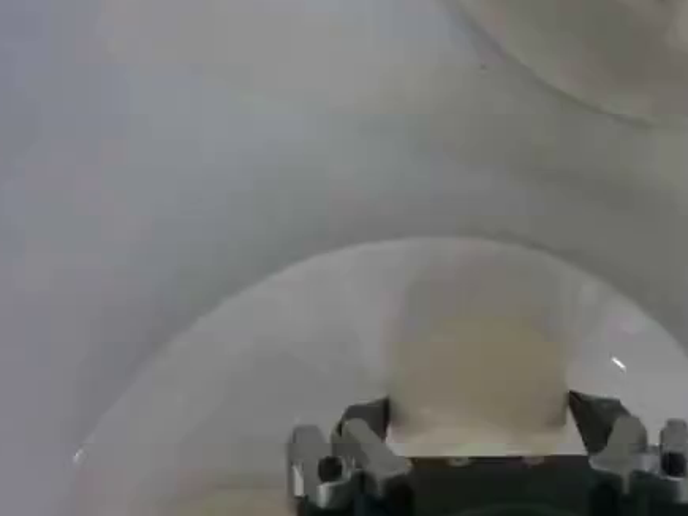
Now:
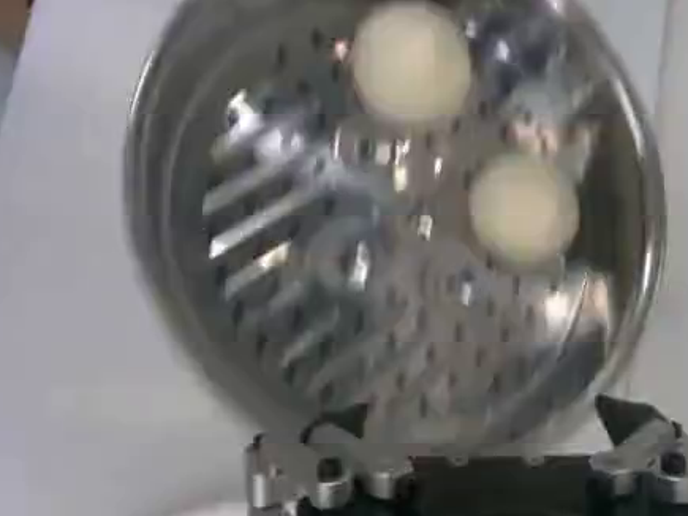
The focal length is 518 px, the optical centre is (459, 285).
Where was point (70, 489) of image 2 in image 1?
[173, 202]
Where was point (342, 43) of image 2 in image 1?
out of view
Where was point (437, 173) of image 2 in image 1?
out of view
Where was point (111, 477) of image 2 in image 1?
[239, 190]
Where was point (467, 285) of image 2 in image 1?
out of view
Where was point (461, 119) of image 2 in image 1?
out of view
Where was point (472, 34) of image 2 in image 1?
out of view
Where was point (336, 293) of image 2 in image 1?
out of view
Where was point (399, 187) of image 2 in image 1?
out of view
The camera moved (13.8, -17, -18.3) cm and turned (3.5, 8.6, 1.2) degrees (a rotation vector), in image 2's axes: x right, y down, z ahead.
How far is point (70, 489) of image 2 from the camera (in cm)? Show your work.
Match in image 1: (173, 202)
Lens distortion: small
With the camera's turn undone = (173, 202) rotated by (-3.5, -8.6, -1.2) degrees = (63, 235)
Parallax in y = 235 - 489 = -254 px
Pixels from centre = 235 - 285 = -50 px
Depth = (focal length * move down - pixels from centre * move ahead) / parallax = (518 * (-17) - (-50) * (-18.3)) / (-254) = (-8806 - 915) / (-254) = -9721 / (-254) = 38.3 cm
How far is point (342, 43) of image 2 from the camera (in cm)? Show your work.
Match in image 1: out of view, so can't triangulate
Estimated depth ≈ 32.9 cm
